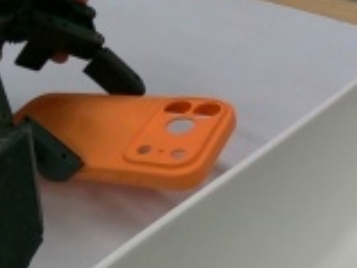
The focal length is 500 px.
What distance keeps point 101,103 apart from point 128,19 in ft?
0.843

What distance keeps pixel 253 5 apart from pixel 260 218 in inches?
15.77

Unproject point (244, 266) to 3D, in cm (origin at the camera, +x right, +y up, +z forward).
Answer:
(2.6, -5.1, 19.1)

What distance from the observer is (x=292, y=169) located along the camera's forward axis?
190mm

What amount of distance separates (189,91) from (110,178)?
0.155m

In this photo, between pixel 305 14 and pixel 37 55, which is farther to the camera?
pixel 305 14

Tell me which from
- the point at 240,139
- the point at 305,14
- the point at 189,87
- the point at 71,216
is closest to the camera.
the point at 71,216

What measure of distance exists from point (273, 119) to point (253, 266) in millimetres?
176

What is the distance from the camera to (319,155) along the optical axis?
0.662ft

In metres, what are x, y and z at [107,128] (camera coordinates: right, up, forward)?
(-0.040, 0.004, 0.297)

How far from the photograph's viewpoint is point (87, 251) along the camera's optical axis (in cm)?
28.1

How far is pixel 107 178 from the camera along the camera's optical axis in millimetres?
269

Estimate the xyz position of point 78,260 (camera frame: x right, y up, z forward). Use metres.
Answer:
(-0.052, -0.067, 0.276)

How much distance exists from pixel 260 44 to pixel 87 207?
0.240 meters

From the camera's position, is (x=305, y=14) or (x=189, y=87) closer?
(x=189, y=87)

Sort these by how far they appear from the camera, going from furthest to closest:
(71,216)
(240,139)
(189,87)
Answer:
(189,87) > (240,139) > (71,216)

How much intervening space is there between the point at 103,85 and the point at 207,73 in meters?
0.117

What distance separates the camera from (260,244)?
19.4 cm

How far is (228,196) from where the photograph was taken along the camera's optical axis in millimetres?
169

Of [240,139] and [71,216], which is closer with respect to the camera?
[71,216]

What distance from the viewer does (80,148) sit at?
286 millimetres

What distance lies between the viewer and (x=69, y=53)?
33.1 centimetres

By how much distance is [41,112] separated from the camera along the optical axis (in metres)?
0.327
